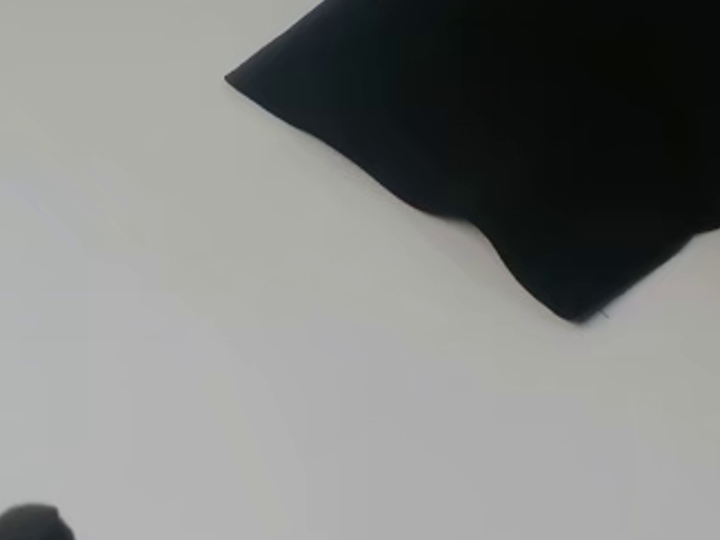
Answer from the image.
Report the depth value at pixel (x=156, y=150). In centimeters, please.
Answer:
51.5 cm, roughly.
Report the depth value at pixel (x=58, y=1). In centimeters, please.
Answer:
56.6 cm, roughly.
Report the depth value at pixel (x=72, y=454). In centimeters, please.
Answer:
43.9 cm, roughly.
Report the depth value at pixel (x=374, y=185). In centimeters, please.
Answer:
49.9 cm, roughly.
